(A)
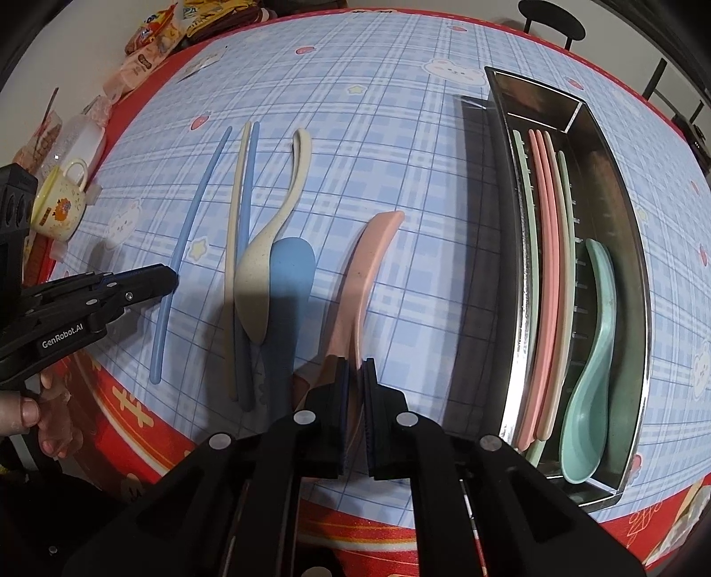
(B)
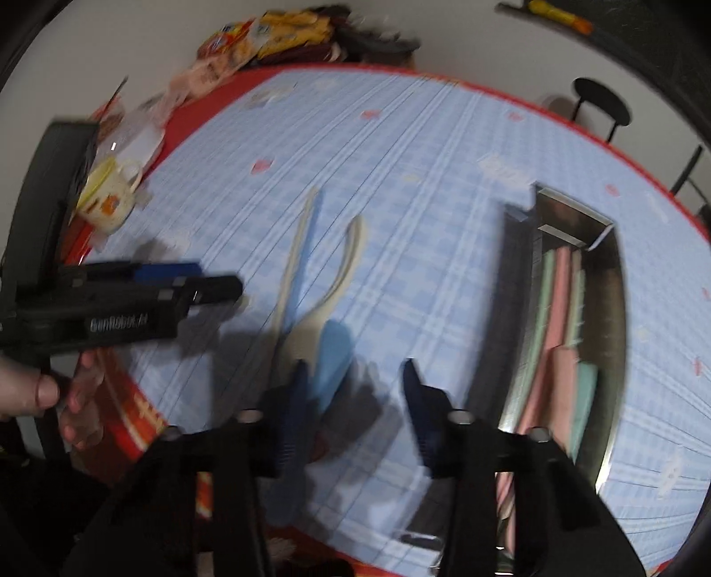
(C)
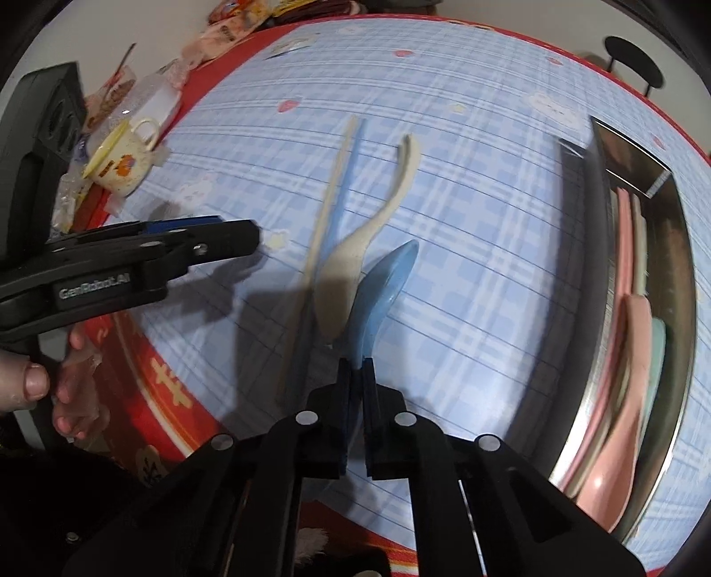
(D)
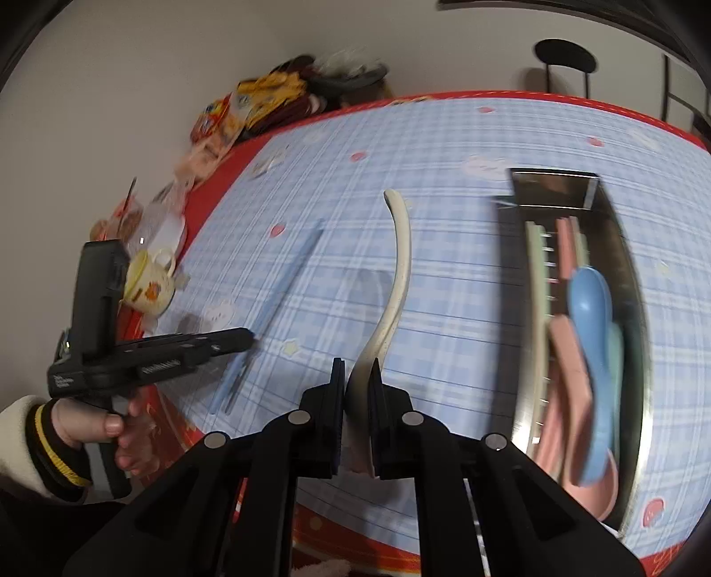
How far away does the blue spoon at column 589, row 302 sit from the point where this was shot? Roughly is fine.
14 centimeters
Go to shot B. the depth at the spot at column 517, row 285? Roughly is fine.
19 centimeters
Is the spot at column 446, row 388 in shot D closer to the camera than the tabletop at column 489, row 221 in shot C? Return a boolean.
false
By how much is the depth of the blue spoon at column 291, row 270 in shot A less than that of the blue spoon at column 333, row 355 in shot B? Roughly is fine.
2 centimeters
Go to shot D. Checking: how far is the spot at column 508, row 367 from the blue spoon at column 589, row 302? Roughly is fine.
8 centimeters
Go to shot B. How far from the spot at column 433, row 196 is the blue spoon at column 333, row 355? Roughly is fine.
17 centimeters
